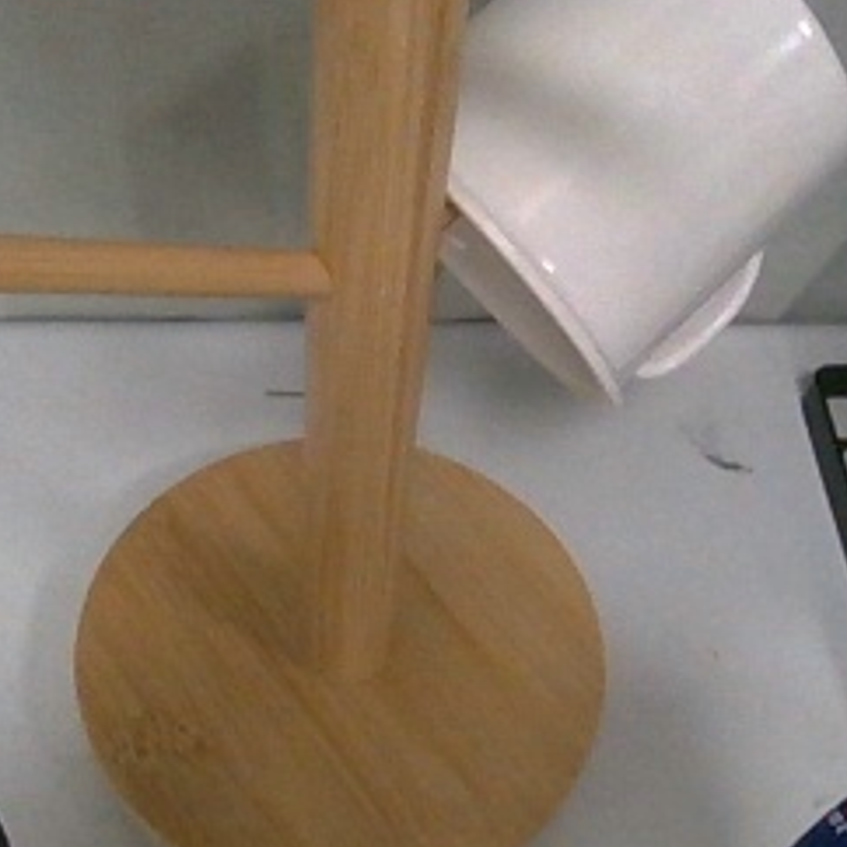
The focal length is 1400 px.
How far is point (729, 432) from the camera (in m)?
0.40
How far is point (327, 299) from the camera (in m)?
0.23
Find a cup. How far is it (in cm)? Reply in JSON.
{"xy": [659, 99], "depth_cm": 22.5}
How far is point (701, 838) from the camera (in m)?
0.33
